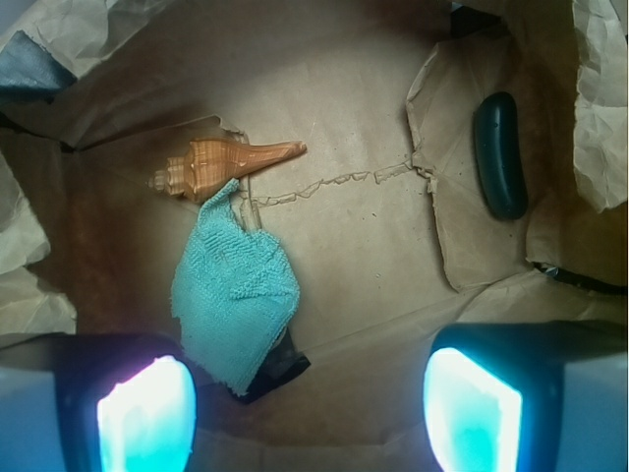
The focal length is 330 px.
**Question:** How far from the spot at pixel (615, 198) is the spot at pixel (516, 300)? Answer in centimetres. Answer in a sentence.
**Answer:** Measured in 3D, the distance from the spot at pixel (516, 300) to the spot at pixel (615, 198) is 9.3cm.

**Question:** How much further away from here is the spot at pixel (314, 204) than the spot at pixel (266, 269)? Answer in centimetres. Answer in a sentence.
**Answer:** Taking the spot at pixel (266, 269) as the reference, the spot at pixel (314, 204) is farther away by 2.9cm.

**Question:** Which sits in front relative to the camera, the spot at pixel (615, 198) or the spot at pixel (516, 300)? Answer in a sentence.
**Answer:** Checking the spot at pixel (615, 198) against the spot at pixel (516, 300), the one with less depth is the spot at pixel (615, 198).

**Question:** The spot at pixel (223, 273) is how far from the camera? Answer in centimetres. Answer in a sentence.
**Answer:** Relative to the camera, the spot at pixel (223, 273) sits at a depth of 17.4cm.

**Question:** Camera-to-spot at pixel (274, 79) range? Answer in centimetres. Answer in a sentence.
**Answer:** From the look of it, the spot at pixel (274, 79) is 18.9cm from the camera.

